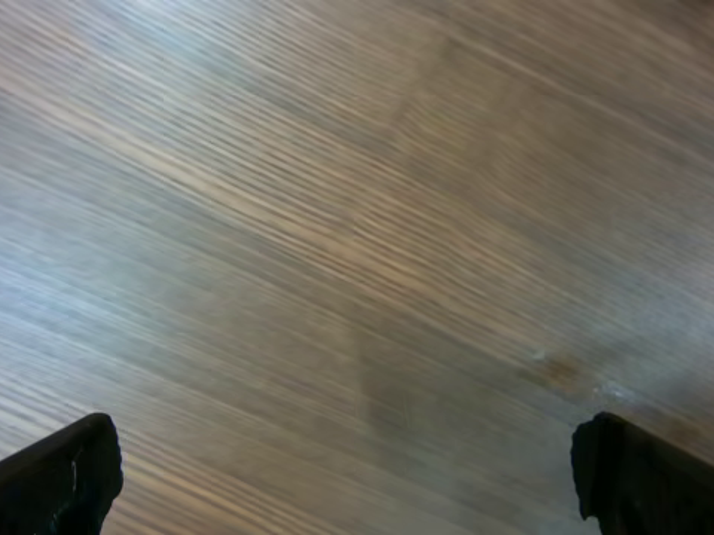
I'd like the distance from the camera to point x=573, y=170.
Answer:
19.0 centimeters
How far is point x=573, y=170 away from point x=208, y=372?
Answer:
17.9 centimeters
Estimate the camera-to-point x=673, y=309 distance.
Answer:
20.5 centimeters
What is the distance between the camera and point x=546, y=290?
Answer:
20.5 centimeters
